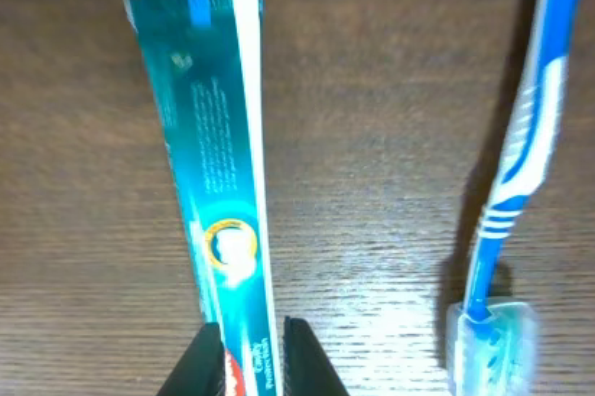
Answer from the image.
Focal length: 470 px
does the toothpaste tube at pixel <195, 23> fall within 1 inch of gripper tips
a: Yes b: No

b

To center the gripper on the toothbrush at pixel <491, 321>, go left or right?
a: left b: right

b

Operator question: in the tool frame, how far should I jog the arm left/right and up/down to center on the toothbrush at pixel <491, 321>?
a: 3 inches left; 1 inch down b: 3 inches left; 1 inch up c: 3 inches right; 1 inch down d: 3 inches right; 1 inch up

c

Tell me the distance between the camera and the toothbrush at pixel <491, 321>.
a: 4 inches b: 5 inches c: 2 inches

b

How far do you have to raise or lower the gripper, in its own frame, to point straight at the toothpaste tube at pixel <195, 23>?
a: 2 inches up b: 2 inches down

a

